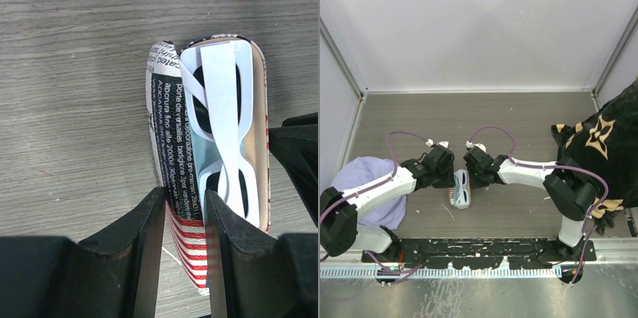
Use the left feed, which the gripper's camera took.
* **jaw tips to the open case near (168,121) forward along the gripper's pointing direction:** 2.2 cm
